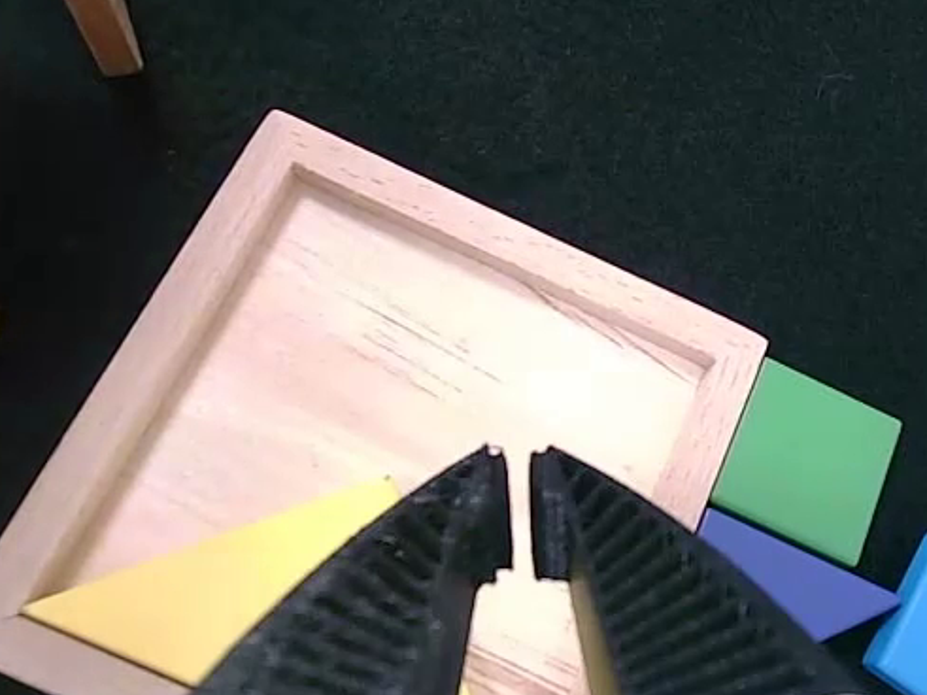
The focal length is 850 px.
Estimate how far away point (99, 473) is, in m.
0.17
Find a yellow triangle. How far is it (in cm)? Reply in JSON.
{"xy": [270, 569], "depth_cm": 16.5}
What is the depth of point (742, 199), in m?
0.21
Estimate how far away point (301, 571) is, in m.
0.17
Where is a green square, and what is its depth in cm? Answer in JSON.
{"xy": [810, 456], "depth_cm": 18.7}
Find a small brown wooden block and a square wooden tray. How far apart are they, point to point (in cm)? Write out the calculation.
Small brown wooden block: at (97, 4), depth ~ 17.1 cm
Square wooden tray: at (516, 255), depth ~ 19.0 cm
Offset in the image plane ~ 9.4 cm
Depth offset = 19.0 - 17.1 = 1.9 cm
Straight-line distance = sqrt(offset in the image plane**2 + depth offset**2) = sqrt(9.4**2 + 1.9**2) = 9.6 cm
